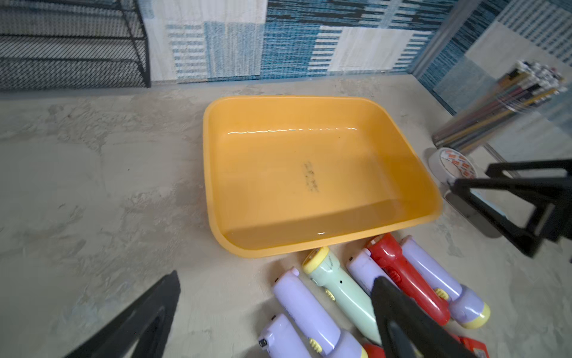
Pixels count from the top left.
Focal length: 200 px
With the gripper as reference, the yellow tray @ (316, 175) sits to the right.
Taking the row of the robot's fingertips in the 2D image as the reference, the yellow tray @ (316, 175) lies above it.
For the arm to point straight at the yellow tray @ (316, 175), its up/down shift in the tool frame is 8.1cm down.
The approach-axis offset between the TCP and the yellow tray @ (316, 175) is 26.5cm.
